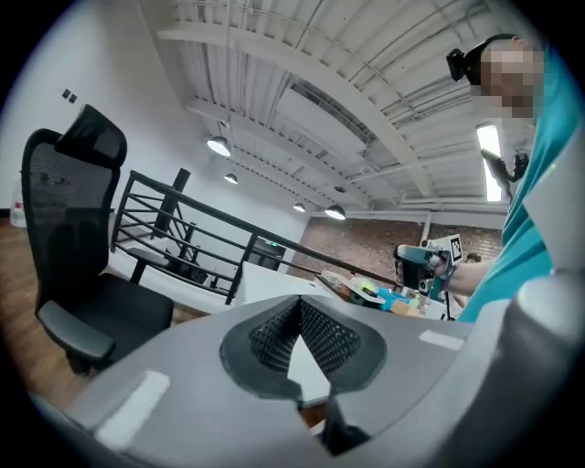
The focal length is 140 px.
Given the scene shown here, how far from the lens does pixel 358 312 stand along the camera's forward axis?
0.07 meters

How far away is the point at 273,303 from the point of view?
0.09 m

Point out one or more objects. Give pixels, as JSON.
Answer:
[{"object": "chair", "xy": [79, 265]}, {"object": "table", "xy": [264, 282]}]

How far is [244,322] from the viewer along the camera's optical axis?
0.215 feet

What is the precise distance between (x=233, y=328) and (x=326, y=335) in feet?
0.19

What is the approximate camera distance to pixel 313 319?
0.09 meters

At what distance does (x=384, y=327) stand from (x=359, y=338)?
1.5 centimetres

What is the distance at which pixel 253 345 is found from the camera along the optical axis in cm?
5.9

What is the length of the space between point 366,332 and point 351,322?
0.01m

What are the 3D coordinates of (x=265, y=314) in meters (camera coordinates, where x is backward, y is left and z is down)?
(-0.076, 0.018, 0.054)

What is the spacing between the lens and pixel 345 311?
7.8 centimetres

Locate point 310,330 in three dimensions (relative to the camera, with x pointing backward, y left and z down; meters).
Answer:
(-0.089, -0.011, 0.077)

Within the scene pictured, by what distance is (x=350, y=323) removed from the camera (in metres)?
0.07

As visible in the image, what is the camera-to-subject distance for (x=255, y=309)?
0.08 metres
